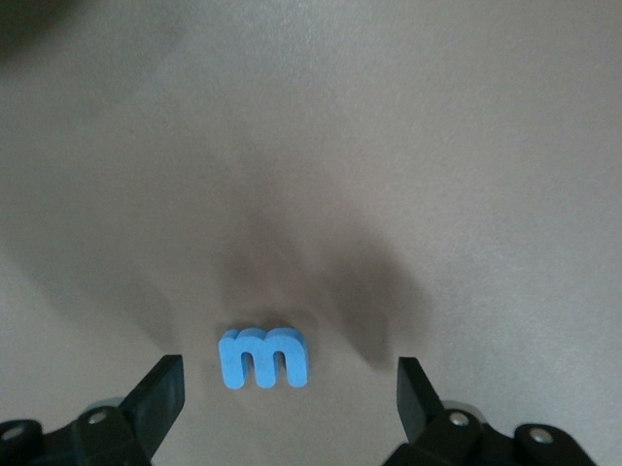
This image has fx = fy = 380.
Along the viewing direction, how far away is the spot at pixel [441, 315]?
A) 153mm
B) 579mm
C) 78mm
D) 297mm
A
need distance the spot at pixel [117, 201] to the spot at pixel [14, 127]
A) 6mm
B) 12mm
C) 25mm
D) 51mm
D
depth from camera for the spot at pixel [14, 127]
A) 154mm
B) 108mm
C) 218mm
A
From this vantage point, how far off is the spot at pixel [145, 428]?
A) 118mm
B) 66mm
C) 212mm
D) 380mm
A
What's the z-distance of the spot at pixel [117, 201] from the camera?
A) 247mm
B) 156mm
B
